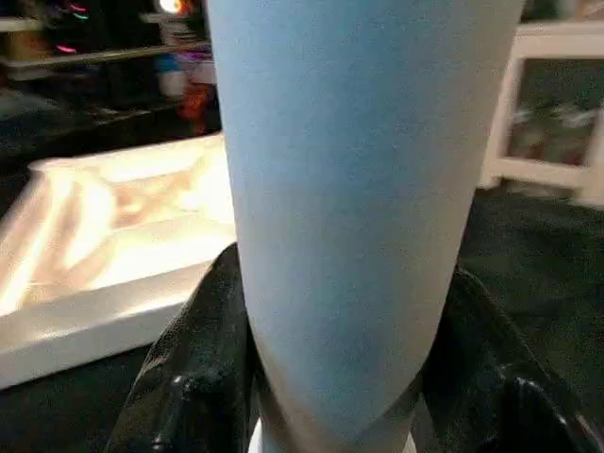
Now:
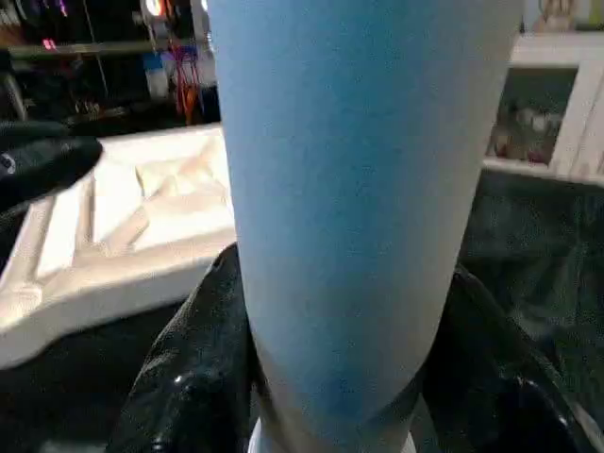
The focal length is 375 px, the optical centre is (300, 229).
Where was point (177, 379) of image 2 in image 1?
on the gripper
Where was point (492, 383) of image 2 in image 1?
on the gripper
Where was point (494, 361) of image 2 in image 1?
on the gripper
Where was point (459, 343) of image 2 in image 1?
on the gripper
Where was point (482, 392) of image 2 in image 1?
on the gripper
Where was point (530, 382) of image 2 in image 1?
on the gripper
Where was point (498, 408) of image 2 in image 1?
on the gripper
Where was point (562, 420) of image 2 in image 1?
on the gripper
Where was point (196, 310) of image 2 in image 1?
on the gripper
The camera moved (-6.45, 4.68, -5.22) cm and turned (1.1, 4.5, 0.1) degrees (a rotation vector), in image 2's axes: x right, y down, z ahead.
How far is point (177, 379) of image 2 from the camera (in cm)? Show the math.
Match in image 1: it moves with the camera, so can't triangulate
Depth ≈ 5.8 cm
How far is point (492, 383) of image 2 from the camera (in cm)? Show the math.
Match in image 1: it moves with the camera, so can't triangulate
Depth ≈ 6.3 cm
